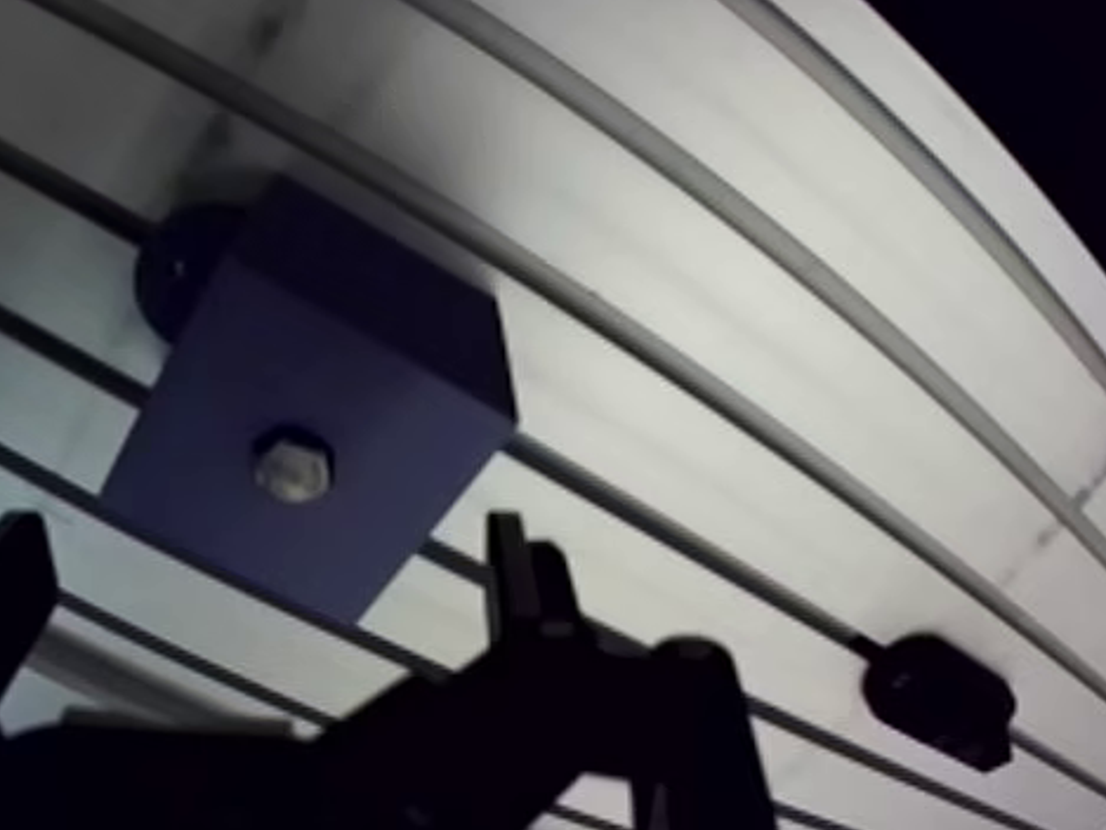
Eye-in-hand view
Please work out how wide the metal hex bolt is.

Looks like 1.9 centimeters.

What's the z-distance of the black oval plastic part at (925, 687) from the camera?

32.8 centimeters from the camera.

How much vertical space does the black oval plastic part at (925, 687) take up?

I'd say 3.6 centimeters.

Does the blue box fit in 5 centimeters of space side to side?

no

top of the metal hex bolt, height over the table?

Its top is 7.3 centimeters up.

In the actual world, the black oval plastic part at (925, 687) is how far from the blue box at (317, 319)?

Somewhere around 30.2 centimeters.

